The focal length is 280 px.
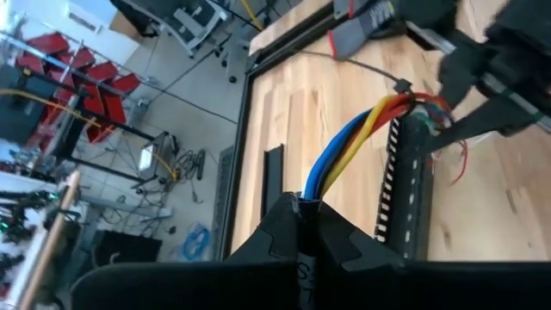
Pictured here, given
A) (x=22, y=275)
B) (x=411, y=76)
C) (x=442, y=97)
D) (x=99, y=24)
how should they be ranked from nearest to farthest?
(x=442, y=97) < (x=411, y=76) < (x=22, y=275) < (x=99, y=24)

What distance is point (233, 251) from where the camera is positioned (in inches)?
23.21

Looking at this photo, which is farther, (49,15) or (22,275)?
(49,15)

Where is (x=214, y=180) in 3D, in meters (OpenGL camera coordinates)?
(-0.521, -0.188, -2.310)

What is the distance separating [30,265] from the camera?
6.030 feet

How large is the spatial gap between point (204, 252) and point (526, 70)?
213.7 cm

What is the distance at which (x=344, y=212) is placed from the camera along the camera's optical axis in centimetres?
44.3

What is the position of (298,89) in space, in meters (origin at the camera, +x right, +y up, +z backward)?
(0.047, 0.154, -0.633)

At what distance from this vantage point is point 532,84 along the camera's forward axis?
191 mm

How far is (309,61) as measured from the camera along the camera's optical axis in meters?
0.642

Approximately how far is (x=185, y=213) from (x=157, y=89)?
240.5cm

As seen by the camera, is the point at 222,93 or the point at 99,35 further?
the point at 99,35

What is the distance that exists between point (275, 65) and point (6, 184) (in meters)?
2.830

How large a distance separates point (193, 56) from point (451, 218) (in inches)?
148.90

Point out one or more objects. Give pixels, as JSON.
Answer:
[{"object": "cables", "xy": [353, 137]}, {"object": "thin dark ziptie", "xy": [400, 86]}]

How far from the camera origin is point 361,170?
1.475ft

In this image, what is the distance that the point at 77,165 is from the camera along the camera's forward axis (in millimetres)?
2613

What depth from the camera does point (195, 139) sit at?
9.327 ft
